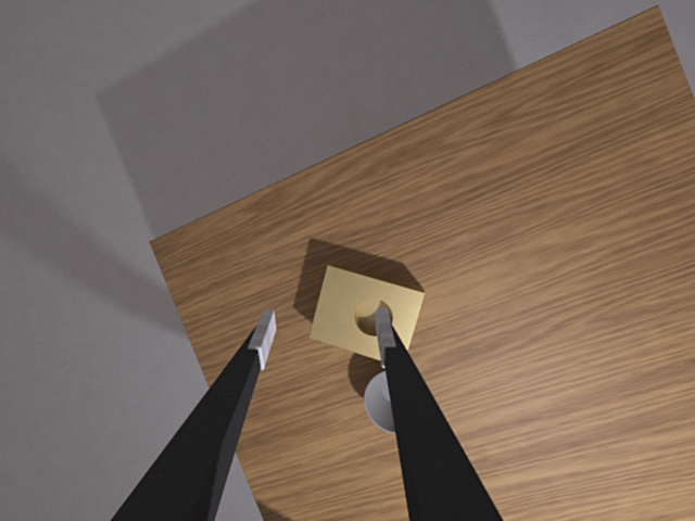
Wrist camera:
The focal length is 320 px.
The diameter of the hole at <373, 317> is 0.053 m.
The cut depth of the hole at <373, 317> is 0.030 m.
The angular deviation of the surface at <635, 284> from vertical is 90°.
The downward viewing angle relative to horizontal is 80°.
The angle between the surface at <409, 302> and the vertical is 90°.
